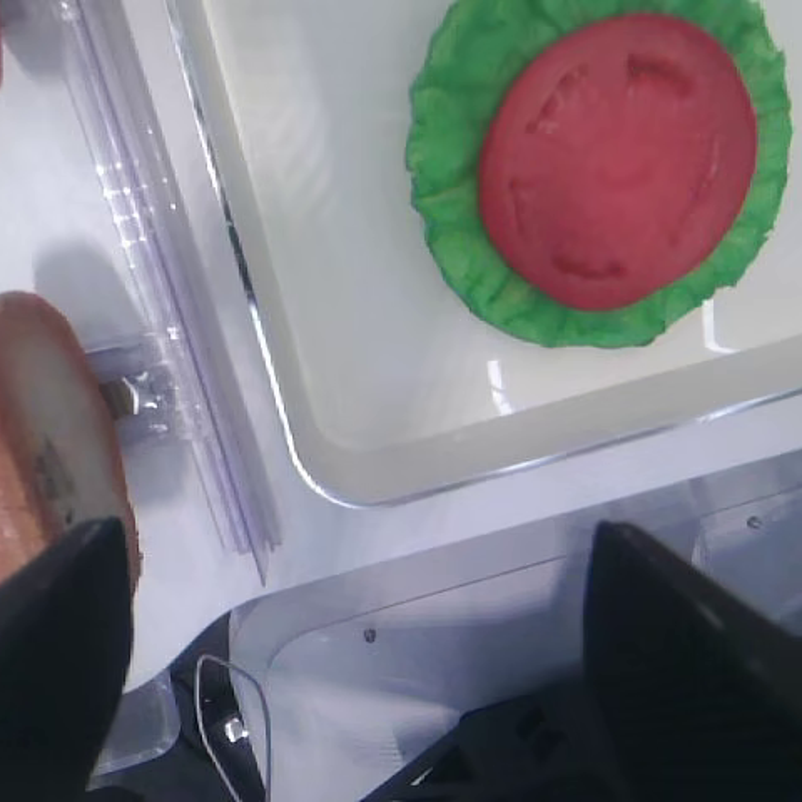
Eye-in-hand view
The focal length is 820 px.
> From the fingertips, how would one move along the gripper's axes to arrive at the tomato slice seen at [617, 162]? No need to be exact. Answer in a sentence.
It needs 8 centimeters right, 4 centimeters up and 14 centimeters forward.
